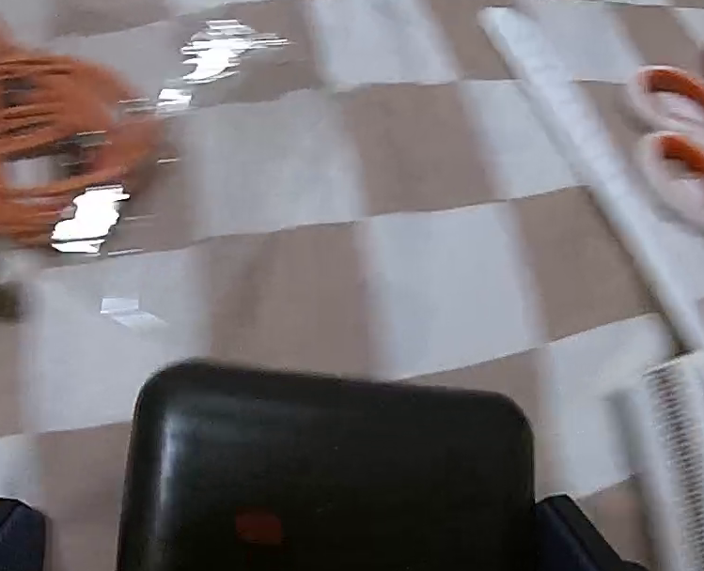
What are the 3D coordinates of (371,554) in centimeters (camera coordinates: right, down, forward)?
(0.4, 4.6, 9.1)

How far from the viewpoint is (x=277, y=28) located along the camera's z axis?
0.152 m

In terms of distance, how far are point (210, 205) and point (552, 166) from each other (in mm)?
88

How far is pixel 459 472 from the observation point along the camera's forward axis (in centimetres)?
9.9

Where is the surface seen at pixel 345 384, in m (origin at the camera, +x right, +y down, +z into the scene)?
(-0.001, 0.018, 0.104)

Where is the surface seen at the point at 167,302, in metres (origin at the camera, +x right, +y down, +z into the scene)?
(-0.039, 0.003, 0.120)

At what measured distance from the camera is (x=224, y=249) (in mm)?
126

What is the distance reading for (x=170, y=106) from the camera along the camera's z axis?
0.454 feet

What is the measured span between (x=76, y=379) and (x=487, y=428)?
8.4cm

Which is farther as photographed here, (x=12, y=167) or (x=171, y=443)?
(x=12, y=167)

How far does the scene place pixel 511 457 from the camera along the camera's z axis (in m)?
0.102

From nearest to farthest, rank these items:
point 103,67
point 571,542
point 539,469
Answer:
point 571,542 → point 539,469 → point 103,67

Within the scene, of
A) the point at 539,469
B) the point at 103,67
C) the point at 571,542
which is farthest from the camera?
the point at 103,67

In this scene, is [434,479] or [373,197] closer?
[434,479]

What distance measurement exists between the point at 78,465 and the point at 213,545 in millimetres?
38

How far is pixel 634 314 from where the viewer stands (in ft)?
0.433

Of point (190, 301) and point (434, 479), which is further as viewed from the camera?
point (190, 301)

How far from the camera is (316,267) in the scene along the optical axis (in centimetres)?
12.7

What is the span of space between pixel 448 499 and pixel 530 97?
112 millimetres

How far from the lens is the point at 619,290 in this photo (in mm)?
133

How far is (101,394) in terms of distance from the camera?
111 mm

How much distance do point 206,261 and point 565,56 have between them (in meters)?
0.125
